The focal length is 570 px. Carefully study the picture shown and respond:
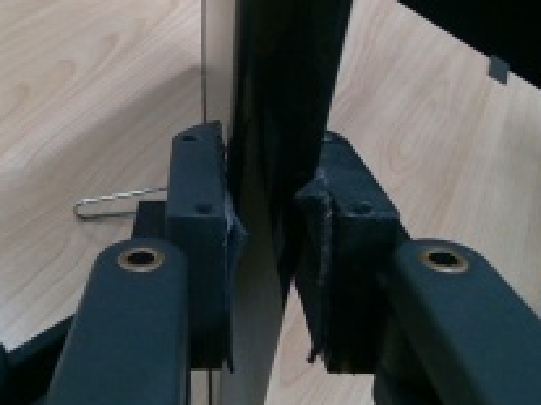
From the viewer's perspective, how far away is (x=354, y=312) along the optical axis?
8.6cm

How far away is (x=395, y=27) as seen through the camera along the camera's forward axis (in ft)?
1.926

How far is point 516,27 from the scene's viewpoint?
0.869m

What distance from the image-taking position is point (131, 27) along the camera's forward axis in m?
0.414

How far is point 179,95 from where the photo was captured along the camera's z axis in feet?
1.271

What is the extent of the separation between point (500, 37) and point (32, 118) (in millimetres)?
768

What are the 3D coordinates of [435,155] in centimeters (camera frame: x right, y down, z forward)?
(12.9, -3.8, 47.0)

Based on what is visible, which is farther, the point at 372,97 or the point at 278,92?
the point at 372,97

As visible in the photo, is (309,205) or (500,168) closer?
(309,205)

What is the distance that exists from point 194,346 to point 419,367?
0.031m

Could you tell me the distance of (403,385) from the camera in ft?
0.264

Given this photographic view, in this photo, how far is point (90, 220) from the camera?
296 mm

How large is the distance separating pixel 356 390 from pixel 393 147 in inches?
8.23

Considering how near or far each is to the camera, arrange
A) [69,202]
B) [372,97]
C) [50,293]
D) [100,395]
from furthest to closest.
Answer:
[372,97] > [69,202] > [50,293] > [100,395]

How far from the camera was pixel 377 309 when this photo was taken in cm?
8.6

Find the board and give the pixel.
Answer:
(228, 48)

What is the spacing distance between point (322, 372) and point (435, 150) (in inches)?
9.44

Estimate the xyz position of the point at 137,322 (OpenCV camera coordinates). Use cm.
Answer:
(-1.5, 1.3, 6.3)
